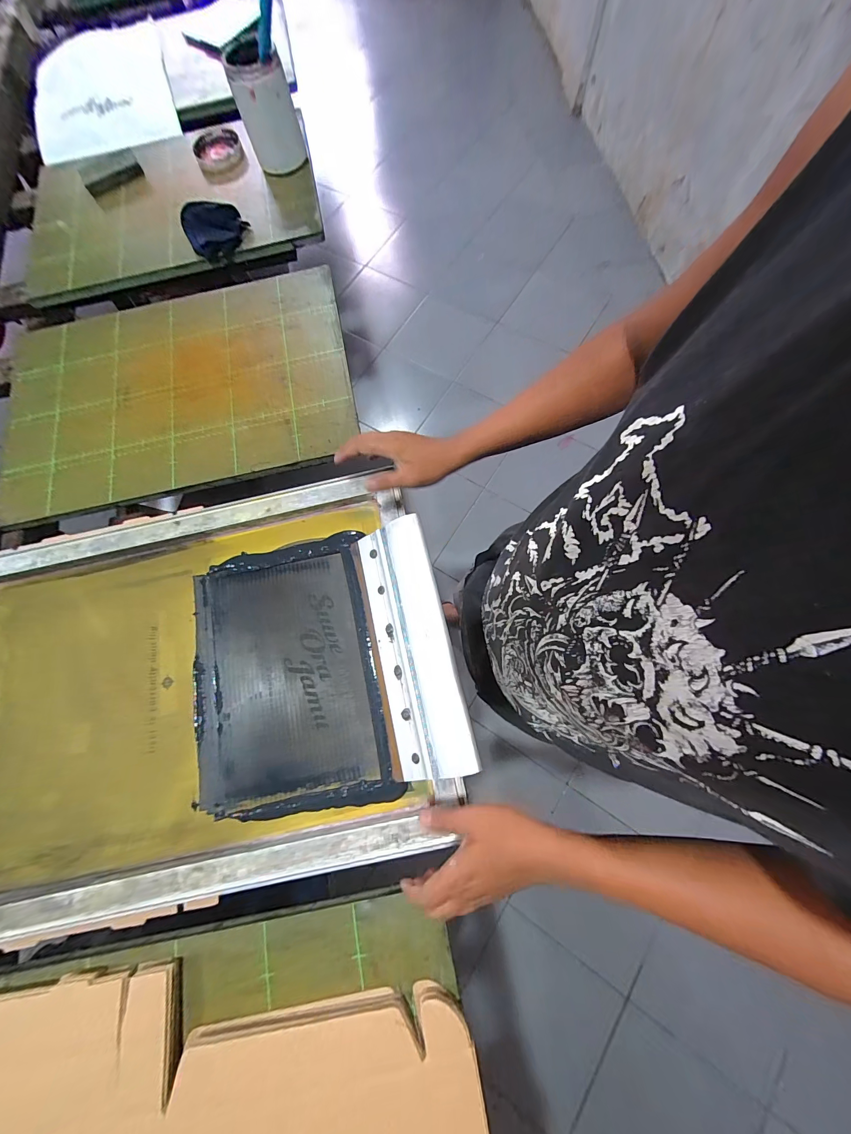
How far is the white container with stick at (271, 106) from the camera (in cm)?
69.3
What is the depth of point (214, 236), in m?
0.696
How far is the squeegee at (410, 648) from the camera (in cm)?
44.3
